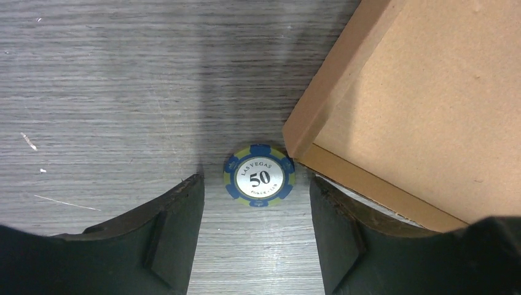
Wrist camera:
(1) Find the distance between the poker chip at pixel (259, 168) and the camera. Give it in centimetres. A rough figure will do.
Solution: Approximately 14 cm
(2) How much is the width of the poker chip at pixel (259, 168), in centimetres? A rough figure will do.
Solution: Approximately 4 cm
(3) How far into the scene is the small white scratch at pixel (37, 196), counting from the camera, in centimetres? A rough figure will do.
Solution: Approximately 15 cm
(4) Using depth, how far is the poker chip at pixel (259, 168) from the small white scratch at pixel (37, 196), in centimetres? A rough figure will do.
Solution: Approximately 13 cm
